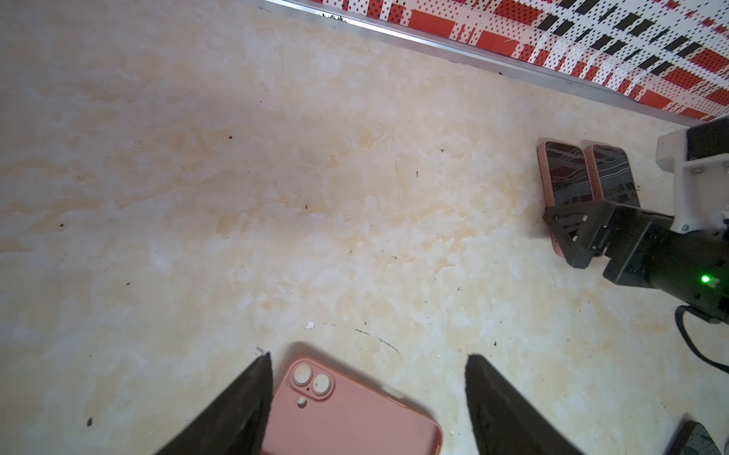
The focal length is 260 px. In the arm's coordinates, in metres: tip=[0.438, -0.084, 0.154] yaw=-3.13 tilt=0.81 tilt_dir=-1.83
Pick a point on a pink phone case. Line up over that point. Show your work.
Pink phone case: at (353, 421)
Where the gripper would land: (323, 336)
Error right in the picture ≈ 0.028 m
Error up in the picture ≈ -0.063 m
Picture right, in the arm's axes = (cos(yaw), sin(yaw)) = (cos(-3.13), sin(-3.13)) = (-1.000, -0.012)
Picture up, in the arm's axes = (-sin(yaw), cos(yaw)) = (0.012, -1.000)
Move = error right × picture right + error up × picture up = 0.028 × (-1.000, -0.012) + (-0.063) × (0.012, -1.000) = (-0.029, 0.063) m
Target = tip + move = (0.438, -0.084) + (-0.029, 0.063) = (0.409, -0.021) m
Distance to move = √((-0.029)² + 0.063²) = 0.069 m
Lined up already (within 0.02 m)? 0.069 ≥ 0.02, so no
